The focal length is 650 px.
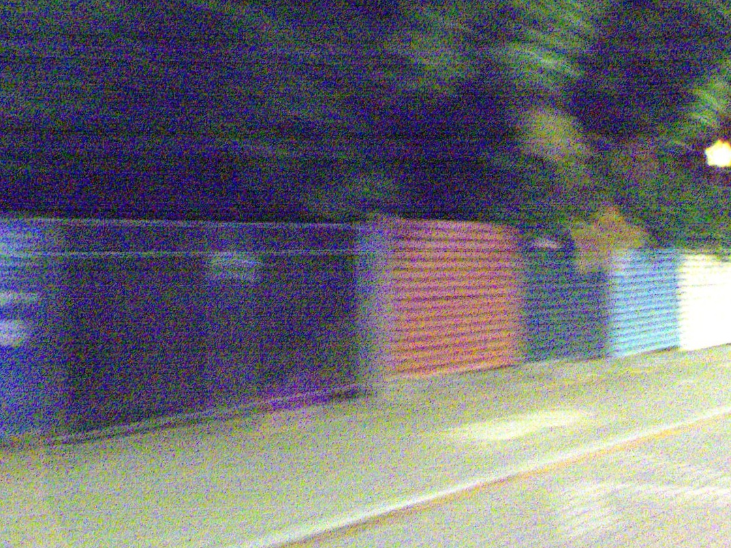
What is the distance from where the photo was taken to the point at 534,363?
867 cm

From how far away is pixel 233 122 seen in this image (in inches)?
248

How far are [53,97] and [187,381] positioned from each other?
3218 mm

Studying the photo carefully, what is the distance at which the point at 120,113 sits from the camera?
20.7ft

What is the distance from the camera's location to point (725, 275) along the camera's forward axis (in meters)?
11.9

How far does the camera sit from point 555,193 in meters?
8.66

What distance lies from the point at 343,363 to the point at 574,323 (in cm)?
347

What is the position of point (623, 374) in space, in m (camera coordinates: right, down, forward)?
(3.77, 1.40, 9.24)

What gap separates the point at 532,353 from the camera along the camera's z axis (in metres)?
8.61

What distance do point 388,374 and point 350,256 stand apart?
4.40ft

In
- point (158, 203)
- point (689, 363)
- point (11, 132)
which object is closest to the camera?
point (11, 132)

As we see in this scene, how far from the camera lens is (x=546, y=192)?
8.81m

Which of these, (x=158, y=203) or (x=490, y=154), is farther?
(x=158, y=203)

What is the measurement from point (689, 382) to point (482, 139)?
4.21m

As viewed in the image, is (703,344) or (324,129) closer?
(324,129)

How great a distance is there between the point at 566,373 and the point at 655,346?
253cm

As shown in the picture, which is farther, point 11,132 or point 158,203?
point 158,203

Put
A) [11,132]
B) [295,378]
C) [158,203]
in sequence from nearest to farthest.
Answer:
[11,132] → [295,378] → [158,203]

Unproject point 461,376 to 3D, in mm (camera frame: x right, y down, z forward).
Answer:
(1166, 1191, 7722)

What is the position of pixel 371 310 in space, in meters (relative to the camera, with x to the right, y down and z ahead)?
(0.07, 0.39, 7.10)

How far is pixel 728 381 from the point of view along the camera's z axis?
8557 millimetres

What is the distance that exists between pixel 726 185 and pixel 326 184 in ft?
34.1

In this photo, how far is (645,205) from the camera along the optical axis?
1020 centimetres
